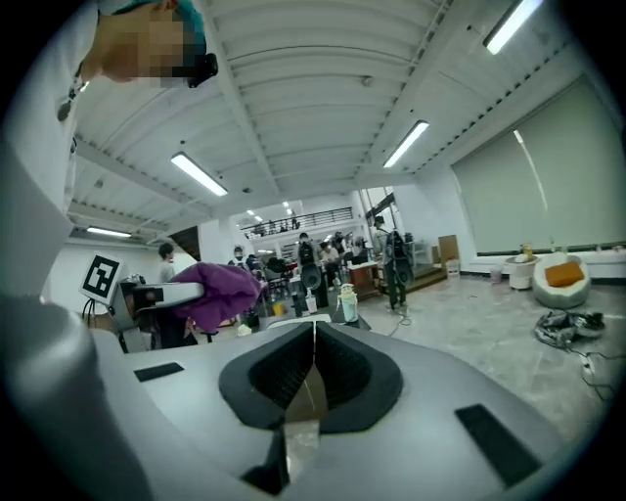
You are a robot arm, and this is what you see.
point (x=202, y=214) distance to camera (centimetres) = 304
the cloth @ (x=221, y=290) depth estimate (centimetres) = 20
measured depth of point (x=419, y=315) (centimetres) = 180
